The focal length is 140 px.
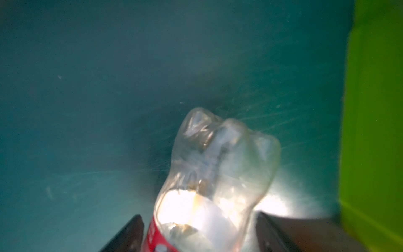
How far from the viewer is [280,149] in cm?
12.8

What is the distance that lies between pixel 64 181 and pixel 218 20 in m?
0.174

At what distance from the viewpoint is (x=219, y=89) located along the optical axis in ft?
0.380

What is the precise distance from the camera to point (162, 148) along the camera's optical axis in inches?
4.72

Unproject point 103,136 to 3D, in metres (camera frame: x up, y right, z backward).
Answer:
(0.000, -0.077, -0.115)

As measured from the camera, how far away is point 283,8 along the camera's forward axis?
4.32 inches

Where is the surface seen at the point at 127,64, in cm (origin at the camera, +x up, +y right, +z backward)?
(5.1, -5.5, -10.8)

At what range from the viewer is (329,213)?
14.3 cm

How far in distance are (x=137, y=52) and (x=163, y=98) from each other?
0.037 metres

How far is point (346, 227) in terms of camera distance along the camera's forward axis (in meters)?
0.138

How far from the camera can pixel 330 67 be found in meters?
0.120

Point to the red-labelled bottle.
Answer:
(218, 163)

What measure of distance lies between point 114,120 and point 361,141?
20.4cm

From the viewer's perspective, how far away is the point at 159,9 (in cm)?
10.4

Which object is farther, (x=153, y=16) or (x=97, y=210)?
(x=97, y=210)

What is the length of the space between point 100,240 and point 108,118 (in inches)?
4.17
